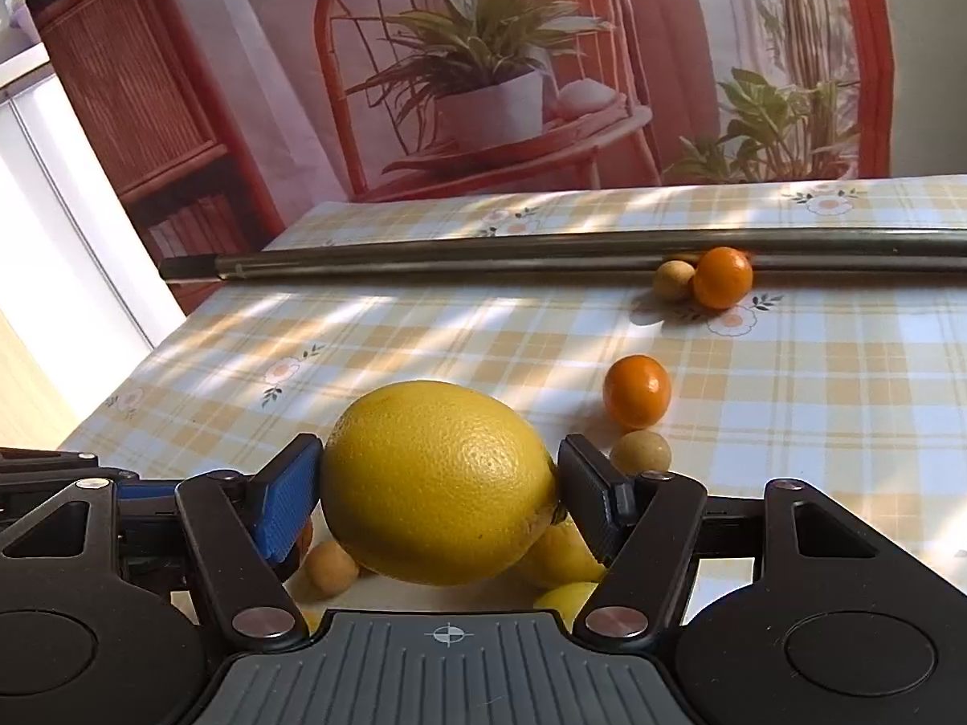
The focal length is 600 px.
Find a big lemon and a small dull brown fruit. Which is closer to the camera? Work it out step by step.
Big lemon: pixel (439, 489), depth ≈ 11.3 cm
Small dull brown fruit: pixel (328, 565), depth ≈ 24.6 cm
Comparison: 11.3 < 24.6
Closer: big lemon
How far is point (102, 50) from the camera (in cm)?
61.1
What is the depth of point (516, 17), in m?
0.67
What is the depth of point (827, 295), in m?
0.31
